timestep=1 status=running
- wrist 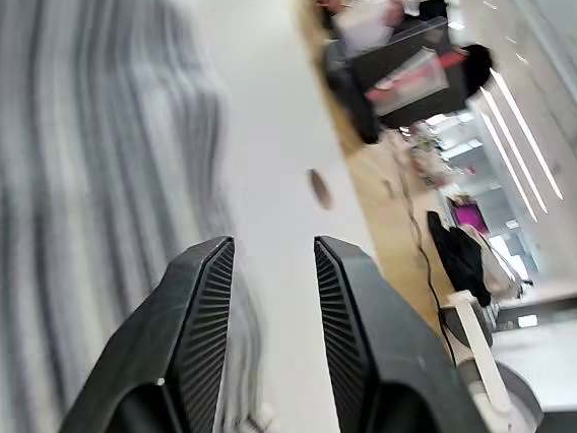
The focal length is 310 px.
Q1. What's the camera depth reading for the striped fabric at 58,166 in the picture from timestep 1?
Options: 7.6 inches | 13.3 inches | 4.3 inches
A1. 4.3 inches

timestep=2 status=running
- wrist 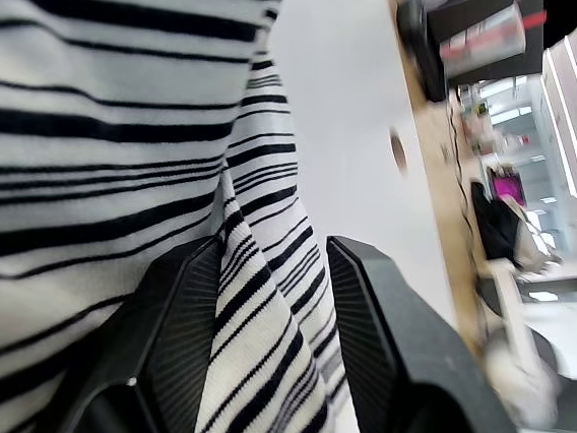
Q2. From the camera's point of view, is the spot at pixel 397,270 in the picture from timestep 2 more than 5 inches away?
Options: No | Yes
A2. No

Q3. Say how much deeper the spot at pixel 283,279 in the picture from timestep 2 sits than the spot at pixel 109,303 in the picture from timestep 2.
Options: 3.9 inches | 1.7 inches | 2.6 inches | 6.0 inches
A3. 1.7 inches

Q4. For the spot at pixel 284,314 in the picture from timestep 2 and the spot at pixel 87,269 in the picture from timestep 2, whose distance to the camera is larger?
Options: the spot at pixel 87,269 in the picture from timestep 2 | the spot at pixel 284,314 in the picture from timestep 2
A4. the spot at pixel 284,314 in the picture from timestep 2

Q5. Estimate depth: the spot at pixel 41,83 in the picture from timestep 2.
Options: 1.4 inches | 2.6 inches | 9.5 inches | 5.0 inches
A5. 2.6 inches

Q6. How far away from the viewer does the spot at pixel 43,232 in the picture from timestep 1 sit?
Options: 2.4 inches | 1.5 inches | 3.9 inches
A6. 3.9 inches

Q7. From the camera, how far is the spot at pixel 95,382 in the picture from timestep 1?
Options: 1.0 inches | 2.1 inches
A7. 2.1 inches

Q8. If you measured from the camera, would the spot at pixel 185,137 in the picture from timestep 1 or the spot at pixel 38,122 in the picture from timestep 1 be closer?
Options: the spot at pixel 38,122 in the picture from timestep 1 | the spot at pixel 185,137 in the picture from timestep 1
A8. the spot at pixel 38,122 in the picture from timestep 1

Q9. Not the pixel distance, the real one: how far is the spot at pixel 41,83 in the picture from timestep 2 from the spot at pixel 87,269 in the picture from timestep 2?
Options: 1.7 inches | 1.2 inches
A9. 1.7 inches

